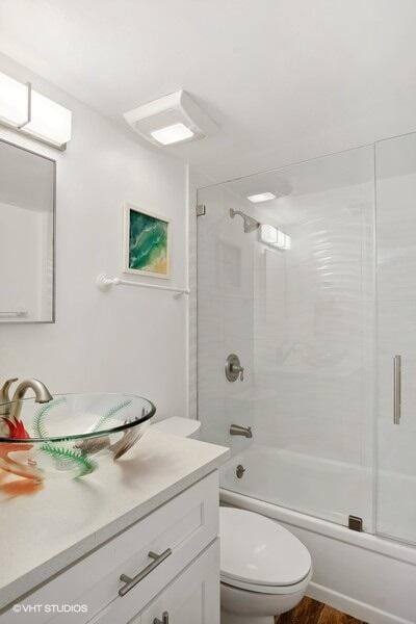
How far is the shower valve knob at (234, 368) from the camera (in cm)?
223.8
